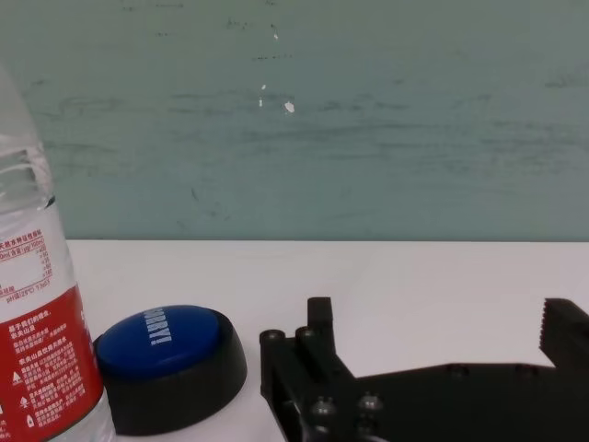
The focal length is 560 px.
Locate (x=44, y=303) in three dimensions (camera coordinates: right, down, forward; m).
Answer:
(-0.098, 0.029, 0.214)

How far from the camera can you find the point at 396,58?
44.7cm

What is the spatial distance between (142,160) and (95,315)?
181 millimetres

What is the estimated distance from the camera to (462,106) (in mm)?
447

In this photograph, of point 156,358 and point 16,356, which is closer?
point 16,356

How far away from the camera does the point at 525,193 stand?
46.1 centimetres

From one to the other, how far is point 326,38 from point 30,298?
12.95 inches

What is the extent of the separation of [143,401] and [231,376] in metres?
0.048

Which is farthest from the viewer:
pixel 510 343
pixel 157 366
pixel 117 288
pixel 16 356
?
pixel 117 288

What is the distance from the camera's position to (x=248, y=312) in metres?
0.397

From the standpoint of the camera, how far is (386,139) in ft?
1.550

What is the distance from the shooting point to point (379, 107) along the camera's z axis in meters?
0.464

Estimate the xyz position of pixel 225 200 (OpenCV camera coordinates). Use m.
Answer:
(-0.075, -0.027, 0.534)

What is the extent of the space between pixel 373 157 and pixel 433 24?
0.377 ft

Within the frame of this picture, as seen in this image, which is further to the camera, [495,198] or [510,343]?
[495,198]

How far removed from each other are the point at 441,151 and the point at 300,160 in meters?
0.122

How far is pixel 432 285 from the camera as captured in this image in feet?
1.341

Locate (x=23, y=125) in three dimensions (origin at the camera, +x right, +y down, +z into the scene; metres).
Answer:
(-0.105, -0.039, 0.211)

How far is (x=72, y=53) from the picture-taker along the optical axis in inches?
20.55

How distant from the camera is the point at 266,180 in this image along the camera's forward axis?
0.515 m

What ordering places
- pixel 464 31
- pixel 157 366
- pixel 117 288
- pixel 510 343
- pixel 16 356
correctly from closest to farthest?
pixel 16 356 → pixel 157 366 → pixel 510 343 → pixel 464 31 → pixel 117 288

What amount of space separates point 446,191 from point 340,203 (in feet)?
0.305

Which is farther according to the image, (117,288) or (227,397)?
(117,288)
